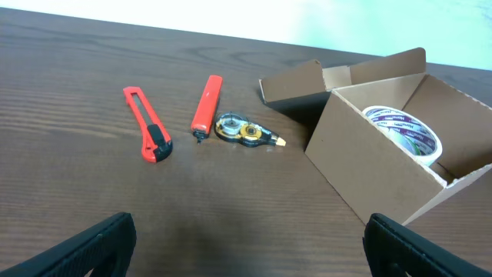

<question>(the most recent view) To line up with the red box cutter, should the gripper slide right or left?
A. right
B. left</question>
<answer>B.</answer>
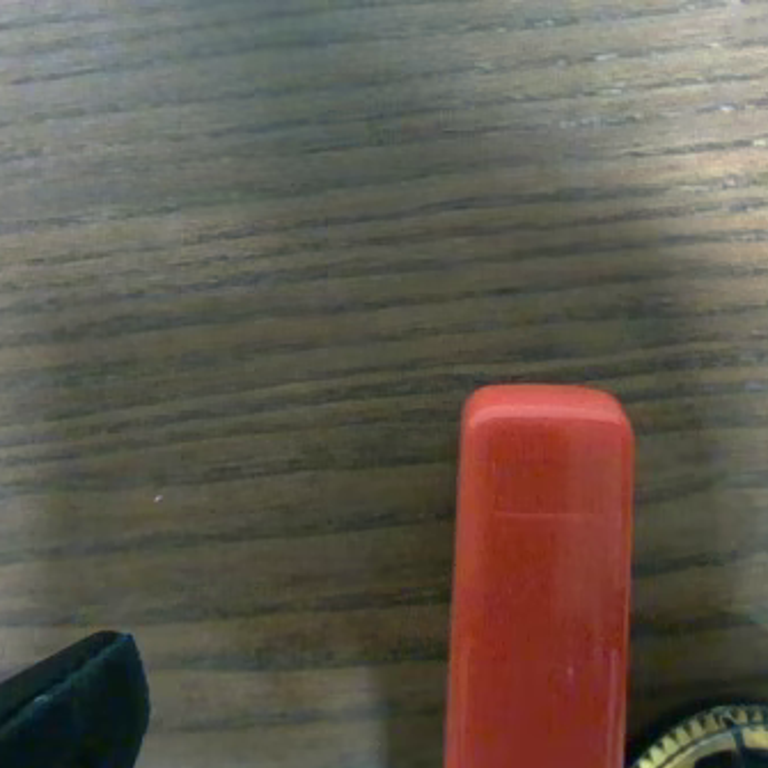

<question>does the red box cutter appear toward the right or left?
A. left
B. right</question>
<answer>B.</answer>
